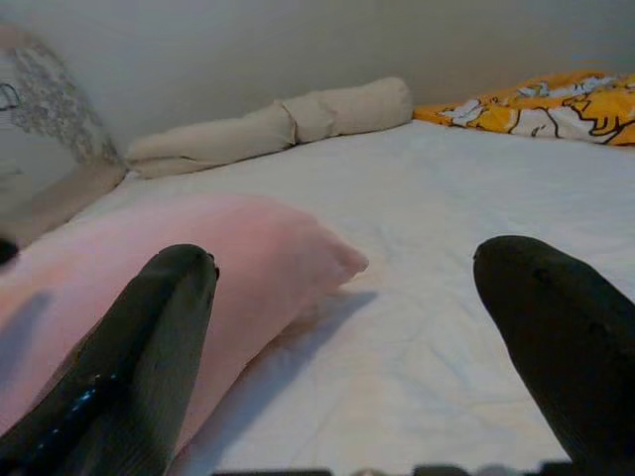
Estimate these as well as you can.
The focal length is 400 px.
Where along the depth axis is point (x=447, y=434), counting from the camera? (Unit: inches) 10.2 inches
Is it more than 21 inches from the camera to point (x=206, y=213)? no
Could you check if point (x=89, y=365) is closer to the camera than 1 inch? no
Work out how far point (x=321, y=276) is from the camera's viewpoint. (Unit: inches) 13.5 inches
